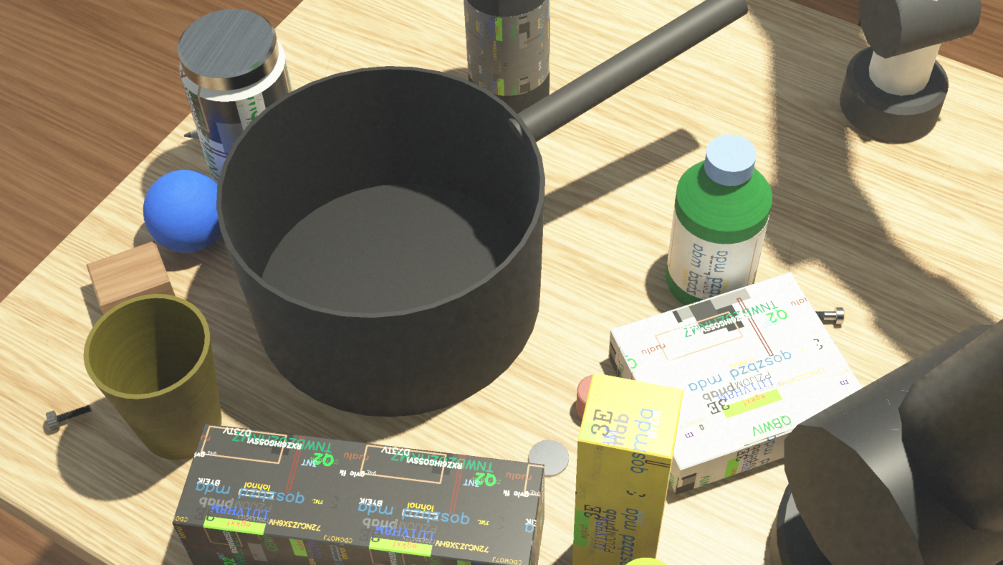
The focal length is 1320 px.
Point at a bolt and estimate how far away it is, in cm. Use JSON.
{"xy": [832, 315], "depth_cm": 86.4}
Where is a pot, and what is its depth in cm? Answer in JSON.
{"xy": [407, 223], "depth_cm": 92.4}
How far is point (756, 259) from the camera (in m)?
0.85
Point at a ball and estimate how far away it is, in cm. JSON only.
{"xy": [183, 211], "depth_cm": 87.6}
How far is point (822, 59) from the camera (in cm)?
101.5
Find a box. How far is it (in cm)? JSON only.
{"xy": [623, 469], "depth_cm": 63.3}
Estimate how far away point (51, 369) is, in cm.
86.4
